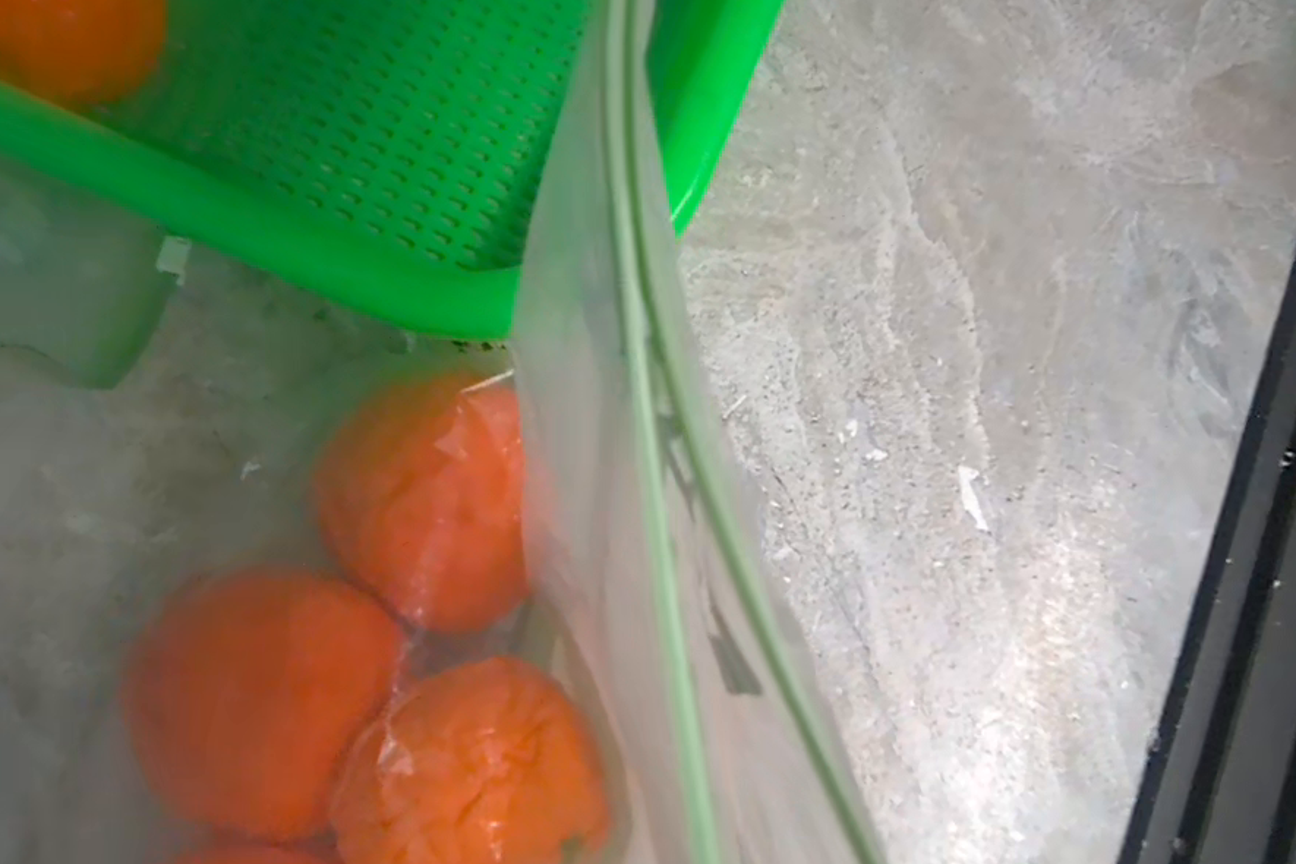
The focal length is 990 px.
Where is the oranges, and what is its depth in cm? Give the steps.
Pixel: (257, 699)
Opposite edges: (145, 635), (349, 745)
Span in the image = √((349 - 145)² + (745 - 635)²) = 232 px
Physical span ≈ 6.7 cm
Depth = focal length · physical span / span in the image = 990 · 6.7 / 232 = 28.6 cm
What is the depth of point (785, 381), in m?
0.351
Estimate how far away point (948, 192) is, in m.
0.373
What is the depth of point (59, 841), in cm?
30.0
